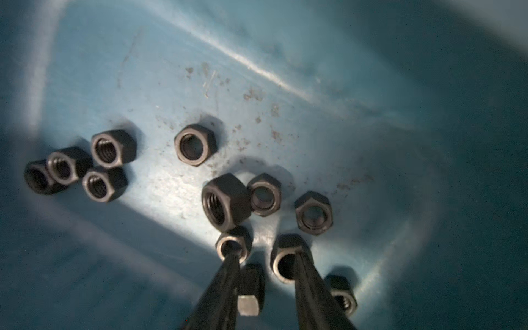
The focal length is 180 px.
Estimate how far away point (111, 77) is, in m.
0.095
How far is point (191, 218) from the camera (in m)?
0.109
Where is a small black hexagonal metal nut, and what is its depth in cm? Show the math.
Pixel: (312, 204)
Edges: (310, 191), (317, 234)
Size in the image = sqrt((317 - 310)^2 + (234 - 191)^2) = 44 px
Physical size: about 2.1 cm
Depth = focal length * physical size / size in the image = 180 * 2.1 / 44 = 8.6 cm
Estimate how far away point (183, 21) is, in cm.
8.5
